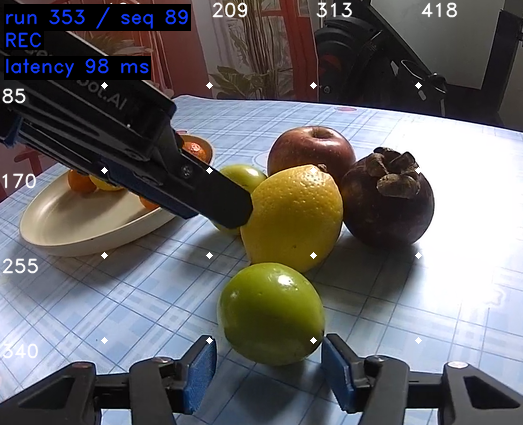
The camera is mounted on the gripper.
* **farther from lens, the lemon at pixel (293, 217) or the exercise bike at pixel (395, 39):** the exercise bike
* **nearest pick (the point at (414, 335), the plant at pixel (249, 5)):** the point at (414, 335)
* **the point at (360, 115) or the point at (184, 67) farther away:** the point at (184, 67)
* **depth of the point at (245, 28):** 38.7 in
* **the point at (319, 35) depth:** 45.7 in
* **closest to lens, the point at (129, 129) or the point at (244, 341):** the point at (129, 129)
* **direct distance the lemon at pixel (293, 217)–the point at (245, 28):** 38.2 in
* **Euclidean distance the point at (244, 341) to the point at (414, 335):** 3.5 in
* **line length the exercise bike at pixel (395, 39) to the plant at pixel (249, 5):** 17.2 in
